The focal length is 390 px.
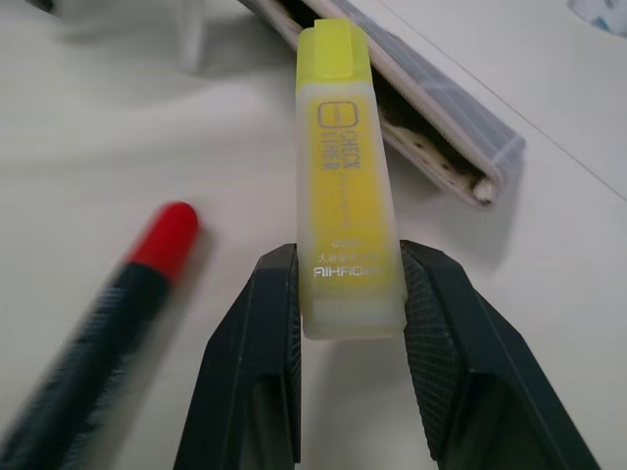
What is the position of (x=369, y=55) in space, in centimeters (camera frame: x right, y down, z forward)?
(2.2, -6.6, 14.1)

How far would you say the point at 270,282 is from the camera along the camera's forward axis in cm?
7.5

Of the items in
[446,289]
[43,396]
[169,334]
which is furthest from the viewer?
[169,334]

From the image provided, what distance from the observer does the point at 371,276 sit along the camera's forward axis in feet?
0.273

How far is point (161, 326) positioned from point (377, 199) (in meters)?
0.084

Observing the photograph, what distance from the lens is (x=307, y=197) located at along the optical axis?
0.094 m

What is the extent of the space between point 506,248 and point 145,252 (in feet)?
0.517

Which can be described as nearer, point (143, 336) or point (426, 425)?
point (426, 425)

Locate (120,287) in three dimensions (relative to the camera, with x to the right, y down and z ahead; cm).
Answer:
(-5.6, 1.6, 11.5)

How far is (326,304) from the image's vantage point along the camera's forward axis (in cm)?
8.1

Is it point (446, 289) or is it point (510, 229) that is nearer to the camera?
point (446, 289)

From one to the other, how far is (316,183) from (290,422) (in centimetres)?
5.4

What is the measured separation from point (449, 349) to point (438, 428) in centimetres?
1.5

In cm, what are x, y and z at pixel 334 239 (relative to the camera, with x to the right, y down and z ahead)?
(0.6, 0.1, 8.7)

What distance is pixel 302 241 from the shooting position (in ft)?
0.293

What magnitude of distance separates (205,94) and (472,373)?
0.193m

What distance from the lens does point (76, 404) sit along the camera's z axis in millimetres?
95

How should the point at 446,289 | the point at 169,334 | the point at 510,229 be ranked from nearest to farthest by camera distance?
1. the point at 446,289
2. the point at 169,334
3. the point at 510,229

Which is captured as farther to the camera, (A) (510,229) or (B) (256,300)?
(A) (510,229)

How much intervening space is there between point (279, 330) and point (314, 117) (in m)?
0.064

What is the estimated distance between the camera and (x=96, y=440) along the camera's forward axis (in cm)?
10.0

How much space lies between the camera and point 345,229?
89 millimetres

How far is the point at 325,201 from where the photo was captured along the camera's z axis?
3.65 inches
